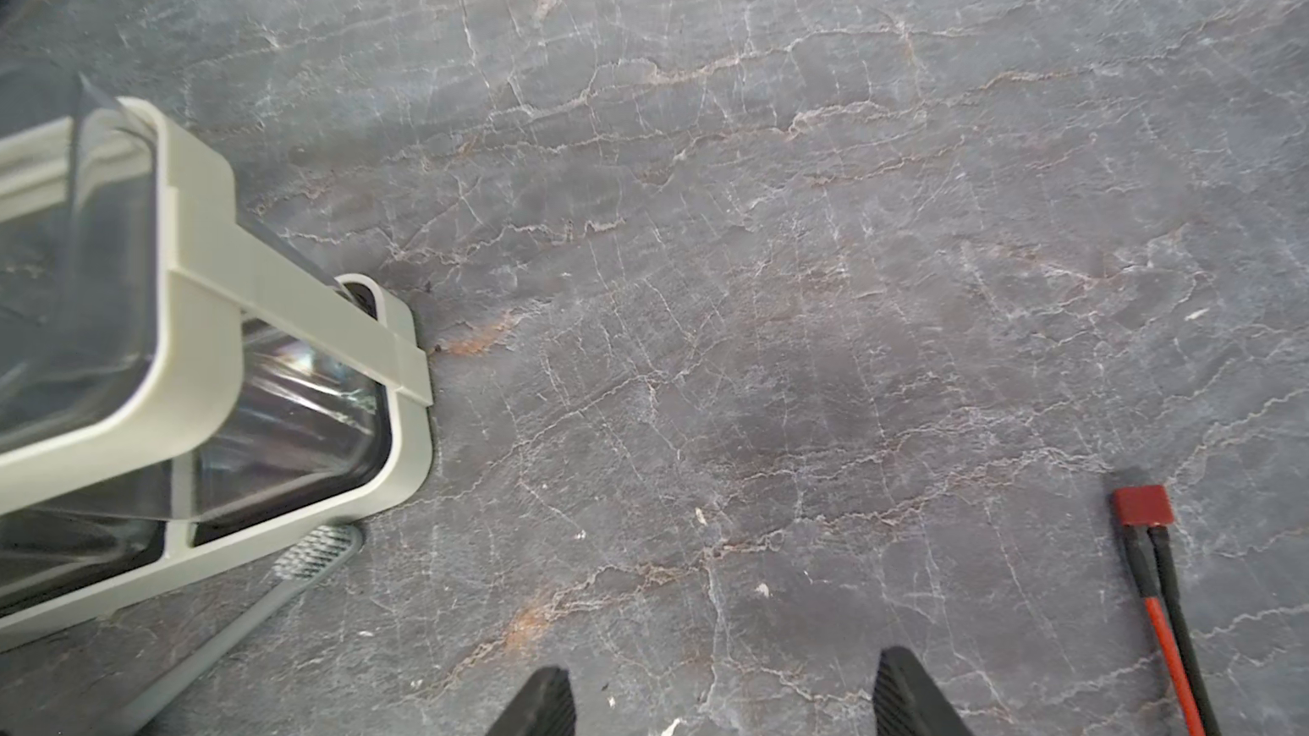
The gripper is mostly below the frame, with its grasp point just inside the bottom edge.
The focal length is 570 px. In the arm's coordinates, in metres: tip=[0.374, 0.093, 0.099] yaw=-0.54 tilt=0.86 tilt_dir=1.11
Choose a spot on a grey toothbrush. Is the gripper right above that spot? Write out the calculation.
Grey toothbrush: at (323, 542)
Spot straight below the gripper: (741, 677)
Gap right in the image ≈ -0.140 m
Gap up in the image ≈ 0.037 m
Image right, in the arm's axes = (cos(yaw), sin(yaw)) = (cos(-0.54), sin(-0.54)) = (0.858, -0.514)
Image up, in the arm's axes = (-sin(yaw), cos(yaw)) = (0.514, 0.858)
Move = gap right × image right + gap up × image up = -0.140 × (0.858, -0.514) + 0.037 × (0.514, 0.858) = (-0.101, 0.104) m
New position = tip + move = (0.374, 0.093) + (-0.101, 0.104) = (0.273, 0.197) m
Length of the move = √((-0.101)² + 0.104²) = 0.145 m
Lined up (within 0.02 m)? 0.145 ≥ 0.02, so no
